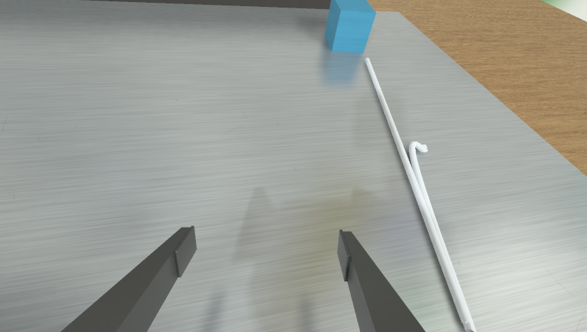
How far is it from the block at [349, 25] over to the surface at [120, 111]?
27.9 centimeters
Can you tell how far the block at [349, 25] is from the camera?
32.0 centimeters
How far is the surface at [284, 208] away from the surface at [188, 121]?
12.4 centimeters
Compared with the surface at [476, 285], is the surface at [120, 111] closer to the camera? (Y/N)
N
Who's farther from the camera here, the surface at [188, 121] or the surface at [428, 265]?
the surface at [188, 121]
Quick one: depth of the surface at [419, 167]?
22.3 centimeters
